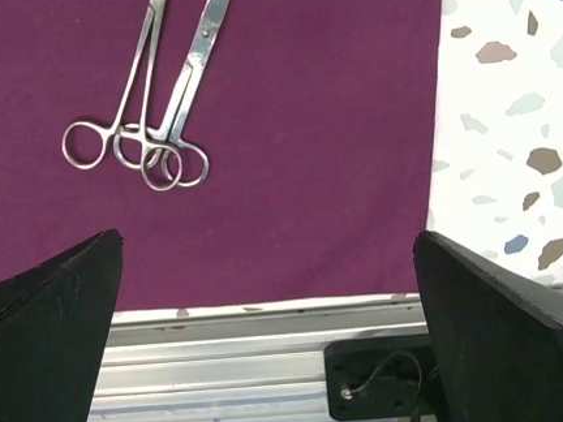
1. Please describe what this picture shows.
Two silver scissor-like tools lie overlapping on a purple cloth over a white speckled surface, with a metal rail and dark gripper fingers in the foreground.
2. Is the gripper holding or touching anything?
The gripper does not appear to be holding anything.
3. Are the camera and the spot at (115, 175) less than 0.49 m apart? True or false?
True
4. which of the spot at (38, 284) and the scissors at (203, 31) does the camera see from farther away
The scissors at (203, 31)
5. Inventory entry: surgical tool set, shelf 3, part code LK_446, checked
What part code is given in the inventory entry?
The part code is LK_446.
6. Distance, the scissors at (203, 31) to the spot at (38, 284)?
Around 0.186 m
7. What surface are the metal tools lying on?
A dark purple cloth
